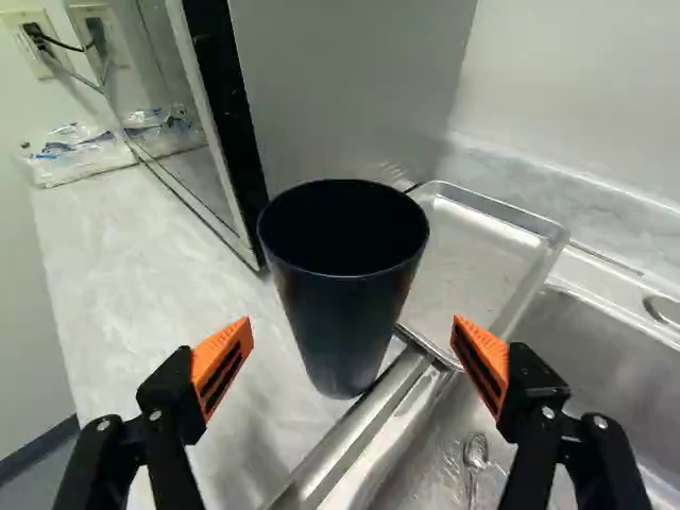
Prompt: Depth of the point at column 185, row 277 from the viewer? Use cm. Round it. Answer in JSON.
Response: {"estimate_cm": 32}

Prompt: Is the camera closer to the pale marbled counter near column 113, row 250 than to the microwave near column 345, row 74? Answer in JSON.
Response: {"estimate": false}

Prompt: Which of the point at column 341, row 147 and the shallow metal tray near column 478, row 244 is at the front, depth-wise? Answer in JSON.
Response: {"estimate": "point at column 341, row 147"}

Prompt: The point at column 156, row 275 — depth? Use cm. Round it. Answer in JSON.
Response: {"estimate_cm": 32}

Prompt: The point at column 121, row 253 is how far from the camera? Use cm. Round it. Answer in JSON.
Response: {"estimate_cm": 34}

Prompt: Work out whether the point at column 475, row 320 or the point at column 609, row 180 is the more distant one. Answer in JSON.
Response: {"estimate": "point at column 609, row 180"}

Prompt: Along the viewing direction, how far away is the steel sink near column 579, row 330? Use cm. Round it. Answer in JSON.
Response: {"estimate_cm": 33}

